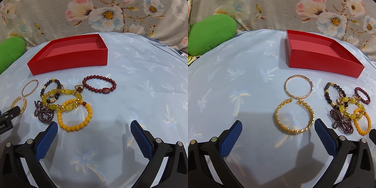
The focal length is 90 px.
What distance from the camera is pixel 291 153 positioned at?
3.87 inches

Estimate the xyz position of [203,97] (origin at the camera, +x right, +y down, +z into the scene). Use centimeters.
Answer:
(-17.0, 0.8, 13.6)

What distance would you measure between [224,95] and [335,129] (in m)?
0.21

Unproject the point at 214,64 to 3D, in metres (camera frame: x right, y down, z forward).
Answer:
(-0.214, -0.096, 0.210)

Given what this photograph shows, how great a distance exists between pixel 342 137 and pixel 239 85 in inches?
7.27

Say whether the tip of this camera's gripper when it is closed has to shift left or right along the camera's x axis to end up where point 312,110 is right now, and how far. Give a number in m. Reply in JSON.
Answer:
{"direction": "right", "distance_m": 0.056}

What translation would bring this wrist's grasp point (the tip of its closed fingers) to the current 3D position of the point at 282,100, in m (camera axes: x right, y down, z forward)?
(0.007, -0.024, 0.018)

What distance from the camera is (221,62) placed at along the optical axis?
21.2cm

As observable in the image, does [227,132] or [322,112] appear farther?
[322,112]

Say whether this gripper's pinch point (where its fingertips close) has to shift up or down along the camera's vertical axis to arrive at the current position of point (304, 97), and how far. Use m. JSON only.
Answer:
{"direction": "up", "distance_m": 0.028}

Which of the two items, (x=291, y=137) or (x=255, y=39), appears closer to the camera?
(x=291, y=137)

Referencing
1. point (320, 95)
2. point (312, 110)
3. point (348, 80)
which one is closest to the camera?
point (312, 110)

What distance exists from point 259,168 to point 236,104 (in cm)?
10.7

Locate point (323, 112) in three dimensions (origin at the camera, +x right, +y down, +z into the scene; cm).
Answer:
(7.1, 3.2, 13.9)

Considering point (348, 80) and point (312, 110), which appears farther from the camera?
point (348, 80)

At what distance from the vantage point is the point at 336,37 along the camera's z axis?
0.45m

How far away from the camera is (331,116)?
134 millimetres

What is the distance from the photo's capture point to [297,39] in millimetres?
343

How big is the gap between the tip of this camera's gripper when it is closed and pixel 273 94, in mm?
42

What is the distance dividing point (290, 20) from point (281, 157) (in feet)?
2.02

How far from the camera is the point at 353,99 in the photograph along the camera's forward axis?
0.15 m

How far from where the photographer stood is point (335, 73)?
0.21 metres

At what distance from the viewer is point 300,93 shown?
0.16 meters

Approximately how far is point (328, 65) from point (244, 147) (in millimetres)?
237

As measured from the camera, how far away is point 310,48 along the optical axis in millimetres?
299

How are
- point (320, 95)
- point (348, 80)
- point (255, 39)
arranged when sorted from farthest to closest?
point (255, 39) → point (348, 80) → point (320, 95)

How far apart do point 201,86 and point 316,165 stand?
28.2 cm
